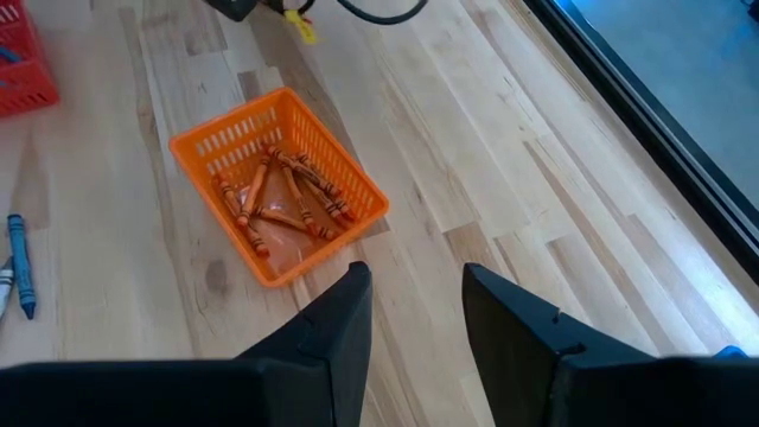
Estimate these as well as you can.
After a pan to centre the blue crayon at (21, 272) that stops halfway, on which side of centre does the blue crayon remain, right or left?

left

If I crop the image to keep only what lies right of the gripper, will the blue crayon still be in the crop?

no

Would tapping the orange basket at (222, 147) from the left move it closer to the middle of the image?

yes

